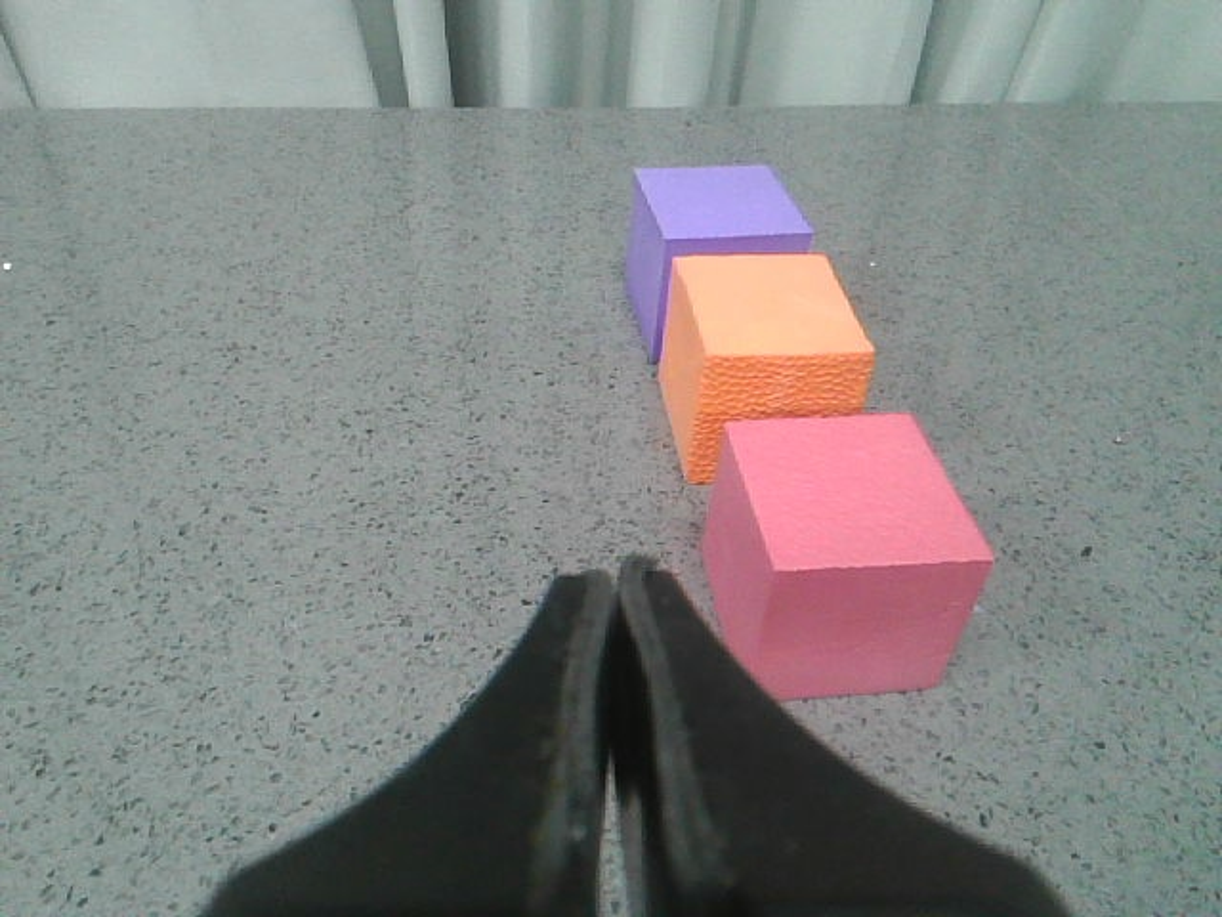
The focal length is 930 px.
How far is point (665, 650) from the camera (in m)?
0.091
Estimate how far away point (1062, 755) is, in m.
0.267
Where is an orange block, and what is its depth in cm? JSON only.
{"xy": [766, 339], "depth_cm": 31.3}
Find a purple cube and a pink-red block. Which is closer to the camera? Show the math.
Purple cube: pixel (711, 209), depth ≈ 38.3 cm
Pink-red block: pixel (846, 553), depth ≈ 24.2 cm
Compare the depths: 24.2 < 38.3
Closer to the camera: pink-red block
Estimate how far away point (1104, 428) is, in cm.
38.1
